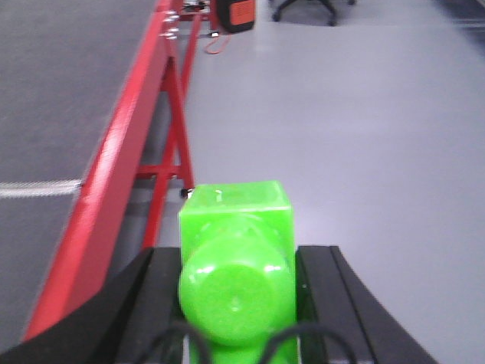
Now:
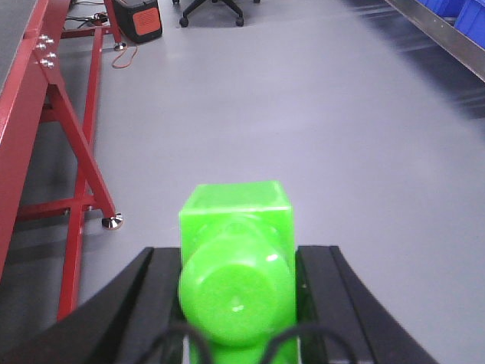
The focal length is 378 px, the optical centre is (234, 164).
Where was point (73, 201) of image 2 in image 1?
[160, 168]
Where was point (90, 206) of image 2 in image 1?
[174, 175]
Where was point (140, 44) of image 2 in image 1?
[233, 34]
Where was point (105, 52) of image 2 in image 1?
[200, 37]
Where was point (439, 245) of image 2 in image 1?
out of view
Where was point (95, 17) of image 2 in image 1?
[195, 3]
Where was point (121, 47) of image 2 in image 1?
[215, 34]
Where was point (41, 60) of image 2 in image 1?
[166, 33]
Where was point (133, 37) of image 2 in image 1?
[228, 27]
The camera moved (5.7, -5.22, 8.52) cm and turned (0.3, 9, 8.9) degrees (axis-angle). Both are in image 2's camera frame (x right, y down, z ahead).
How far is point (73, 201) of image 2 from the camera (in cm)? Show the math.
In image 1: (160, 168)
Lens distortion: small
Without the rotation = (160, 168) rotated by (-0.3, -9, -8.9) degrees = (98, 187)
Disparity in x = 98 - 73 = 25 px
Pixels from centre = 98 - 234 = -136 px
Depth = (focal length * move right - pixels from centre * move ahead) / disparity = (378 * 5.7 - (-136) * 8.52) / 25 = (2154.6 - (-1158.72)) / 25 = 3313.32 / 25 = 132.5 cm
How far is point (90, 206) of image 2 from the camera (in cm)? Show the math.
In image 1: (174, 175)
Lens distortion: small
Without the rotation = (174, 175) rotated by (-0.3, -9, -8.9) degrees = (114, 192)
Disparity in x = 114 - 90 = 24 px
Pixels from centre = 114 - 234 = -120 px
Depth = (focal length * move right - pixels from centre * move ahead) / disparity = (378 * 5.7 - (-120) * 8.52) / 24 = (2154.6 - (-1022.4)) / 24 = 3177 / 24 = 132.4 cm
